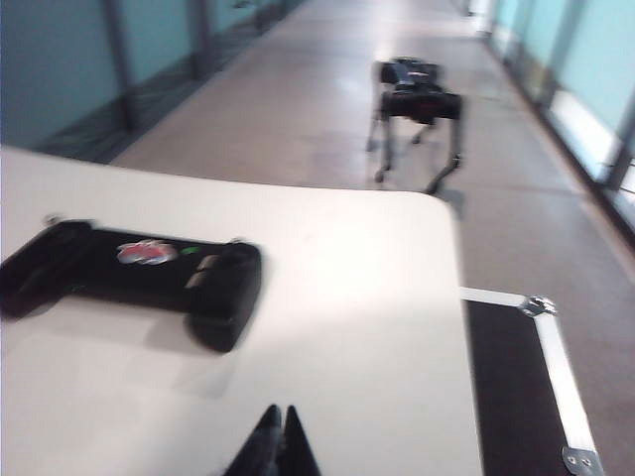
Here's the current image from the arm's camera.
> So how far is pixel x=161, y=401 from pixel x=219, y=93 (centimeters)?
296.0 centimeters
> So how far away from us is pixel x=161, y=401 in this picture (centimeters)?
32.2 centimeters
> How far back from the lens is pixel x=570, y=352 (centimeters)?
127.8 centimeters
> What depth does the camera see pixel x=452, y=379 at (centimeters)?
34.3 centimeters
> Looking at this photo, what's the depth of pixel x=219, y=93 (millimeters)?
3020 millimeters
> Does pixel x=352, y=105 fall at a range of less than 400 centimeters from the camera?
Yes
